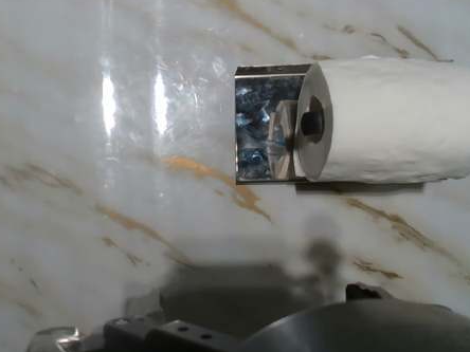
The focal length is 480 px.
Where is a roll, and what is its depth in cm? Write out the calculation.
Location: (397, 114)
Edge pixels: (395, 58), (395, 182)
Size in the image = 182 - 58 = 124 px
True size ≈ 8.6 cm
Depth = focal length * true size / size in the image = 480 * 8.6 / 124 = 33.3 cm
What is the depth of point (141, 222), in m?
0.427
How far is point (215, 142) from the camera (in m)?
0.425
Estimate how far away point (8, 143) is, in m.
0.424
